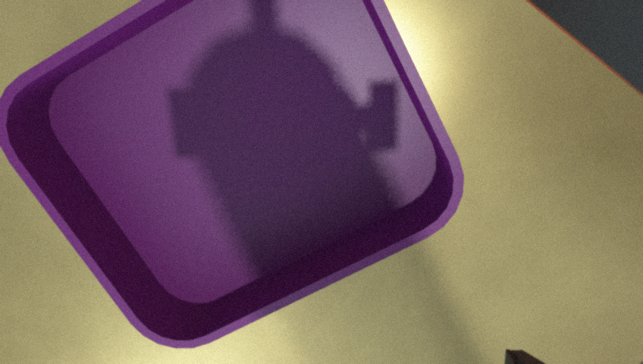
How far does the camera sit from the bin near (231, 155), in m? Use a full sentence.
The distance between the lens and the bin near (231, 155) is 0.384 meters.

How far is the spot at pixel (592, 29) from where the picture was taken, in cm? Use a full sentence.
The depth of the spot at pixel (592, 29) is 112.2 centimeters.

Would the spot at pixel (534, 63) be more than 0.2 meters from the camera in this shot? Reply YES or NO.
YES

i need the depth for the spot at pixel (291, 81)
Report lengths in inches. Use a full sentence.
The spot at pixel (291, 81) appears at a camera distance of 14.5 inches.

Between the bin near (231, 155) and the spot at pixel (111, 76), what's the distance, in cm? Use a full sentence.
From the bin near (231, 155) to the spot at pixel (111, 76) it is 10.3 centimeters.

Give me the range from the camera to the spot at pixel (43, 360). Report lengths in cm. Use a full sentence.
Measured from the camera, the spot at pixel (43, 360) is 44.2 centimeters away.

